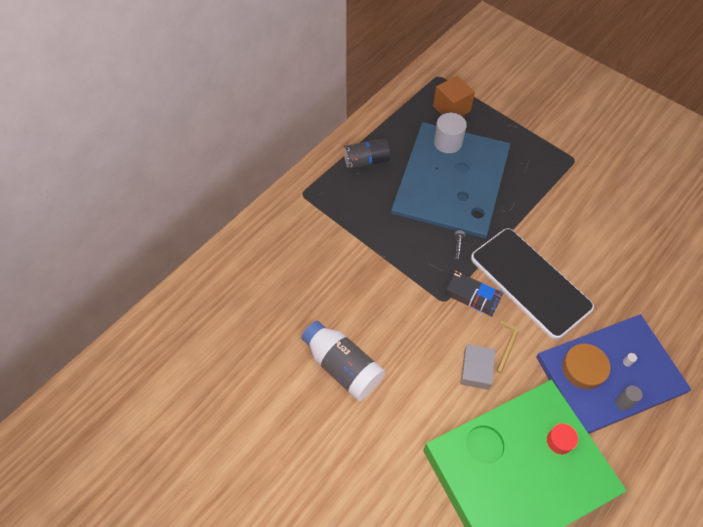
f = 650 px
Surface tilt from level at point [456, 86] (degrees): 0
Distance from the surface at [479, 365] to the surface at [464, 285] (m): 0.11
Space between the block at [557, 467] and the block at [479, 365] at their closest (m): 0.03
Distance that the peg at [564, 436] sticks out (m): 0.02
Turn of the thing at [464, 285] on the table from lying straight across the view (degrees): 29
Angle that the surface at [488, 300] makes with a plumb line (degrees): 90
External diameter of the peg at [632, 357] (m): 0.01
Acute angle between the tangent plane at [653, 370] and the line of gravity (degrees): 90
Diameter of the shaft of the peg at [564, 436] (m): 0.03
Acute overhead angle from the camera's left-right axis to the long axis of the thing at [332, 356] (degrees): 44
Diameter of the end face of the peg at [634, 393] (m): 0.02
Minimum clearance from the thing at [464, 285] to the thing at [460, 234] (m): 0.02
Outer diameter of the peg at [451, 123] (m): 0.04
